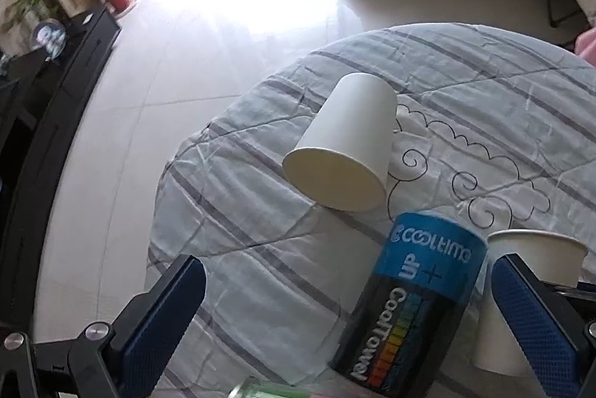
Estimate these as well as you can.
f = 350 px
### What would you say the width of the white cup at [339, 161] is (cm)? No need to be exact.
6 centimetres

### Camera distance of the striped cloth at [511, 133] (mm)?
283 millimetres

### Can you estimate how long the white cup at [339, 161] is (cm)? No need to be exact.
10 centimetres

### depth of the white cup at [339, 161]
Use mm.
212 millimetres

